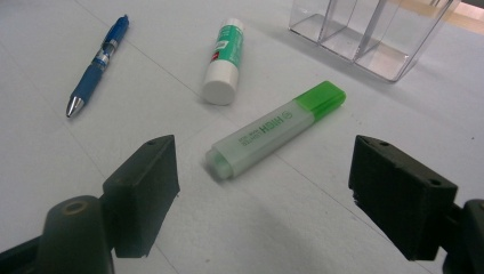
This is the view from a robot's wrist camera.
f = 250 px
Q1. How far would I have to move to get from the green highlighter at x=276, y=129 to the blue pen at x=98, y=56 in a straight line in cm?
A1. ~17.3 centimeters

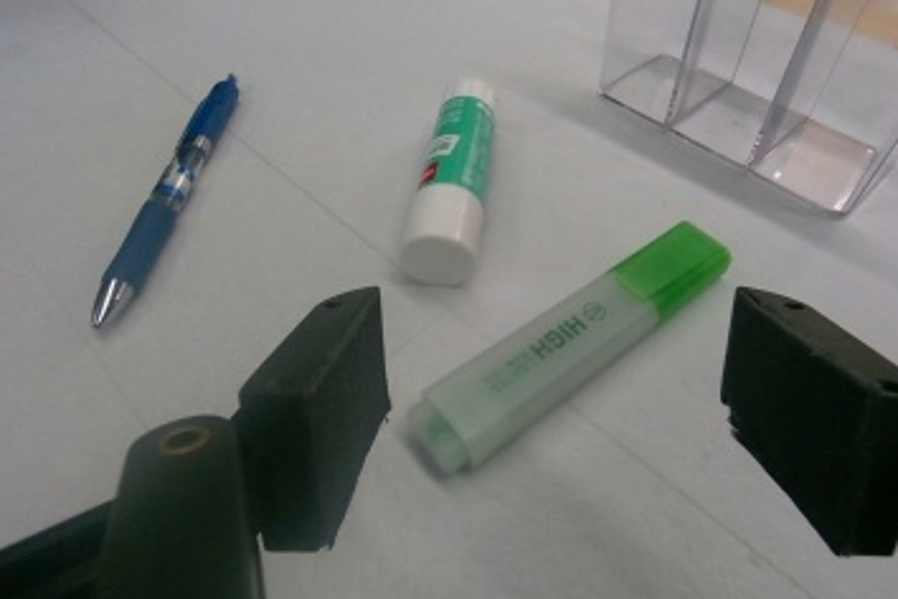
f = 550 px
Q2. How far would I have to move to get from the green highlighter at x=572, y=341 to the green-and-white glue stick at x=452, y=181 in a straight line in cm?
A2. ~7.1 centimeters

